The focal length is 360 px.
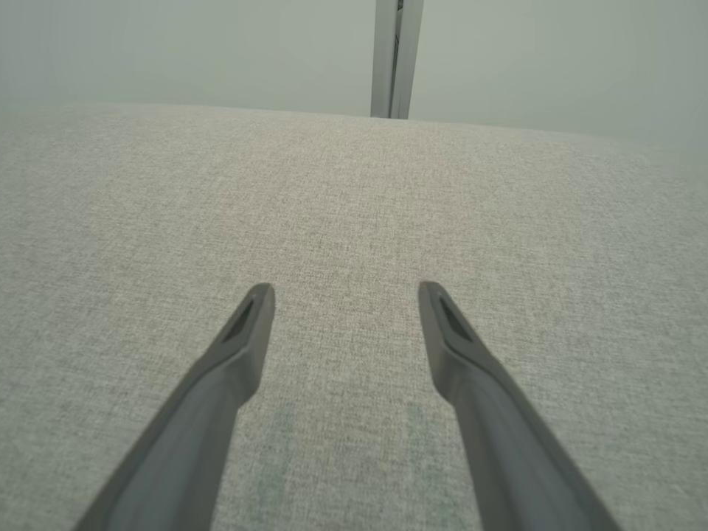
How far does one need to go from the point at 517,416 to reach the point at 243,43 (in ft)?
2.506

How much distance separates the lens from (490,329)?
16.2cm

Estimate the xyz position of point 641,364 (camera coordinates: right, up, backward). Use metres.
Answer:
(0.118, -0.041, -0.153)

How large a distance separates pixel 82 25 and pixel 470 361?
0.940m

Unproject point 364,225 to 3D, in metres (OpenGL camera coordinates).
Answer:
(0.006, 0.023, -0.210)

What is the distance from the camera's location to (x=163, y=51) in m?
0.678

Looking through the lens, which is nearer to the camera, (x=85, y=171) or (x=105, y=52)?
(x=85, y=171)

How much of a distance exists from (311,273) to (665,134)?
0.752m

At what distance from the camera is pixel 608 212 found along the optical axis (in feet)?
0.770

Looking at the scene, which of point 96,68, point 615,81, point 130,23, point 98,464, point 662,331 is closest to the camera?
point 98,464

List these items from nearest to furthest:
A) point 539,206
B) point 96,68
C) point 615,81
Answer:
point 539,206 < point 615,81 < point 96,68

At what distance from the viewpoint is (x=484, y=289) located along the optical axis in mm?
178

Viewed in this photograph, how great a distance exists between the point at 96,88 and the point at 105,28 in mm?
135

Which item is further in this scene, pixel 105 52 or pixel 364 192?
pixel 105 52

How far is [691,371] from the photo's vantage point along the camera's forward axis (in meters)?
0.152

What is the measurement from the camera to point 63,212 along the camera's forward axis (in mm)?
212

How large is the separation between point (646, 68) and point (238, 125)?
0.647m

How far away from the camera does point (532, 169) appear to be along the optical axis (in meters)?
0.276

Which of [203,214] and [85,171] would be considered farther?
[85,171]

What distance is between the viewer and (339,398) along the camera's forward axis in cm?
13.6

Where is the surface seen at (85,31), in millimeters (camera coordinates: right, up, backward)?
(-529, 463, -665)

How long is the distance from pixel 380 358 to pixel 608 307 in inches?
4.44

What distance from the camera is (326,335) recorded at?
15.5cm
